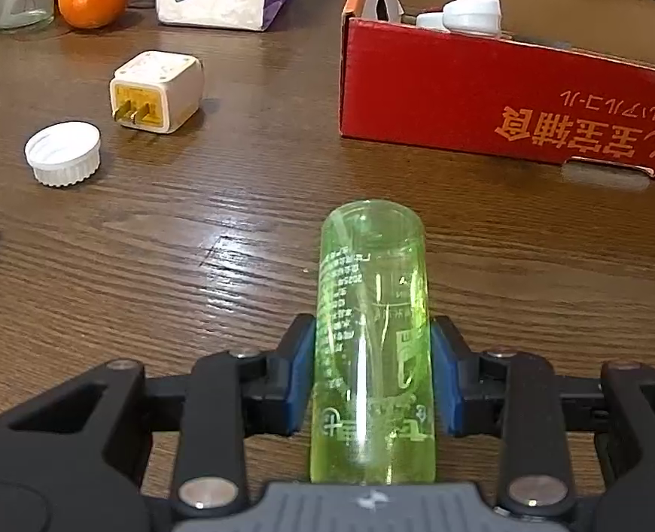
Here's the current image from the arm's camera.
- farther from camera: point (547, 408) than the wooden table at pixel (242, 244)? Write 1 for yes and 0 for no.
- 0
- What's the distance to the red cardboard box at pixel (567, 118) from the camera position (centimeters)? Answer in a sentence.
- In this image, the depth of the red cardboard box at pixel (567, 118) is roughly 27.9 cm.
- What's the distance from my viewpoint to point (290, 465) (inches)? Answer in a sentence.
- Seen from the camera, point (290, 465) lies at a depth of 6.5 in.
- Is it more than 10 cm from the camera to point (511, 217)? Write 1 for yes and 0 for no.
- 1
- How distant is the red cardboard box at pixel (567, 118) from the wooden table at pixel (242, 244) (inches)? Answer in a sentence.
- The actual distance between the wooden table at pixel (242, 244) and the red cardboard box at pixel (567, 118) is close to 7.2 in.
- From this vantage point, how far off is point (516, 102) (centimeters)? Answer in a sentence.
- Point (516, 102) lies at roughly 27.8 cm from the camera.
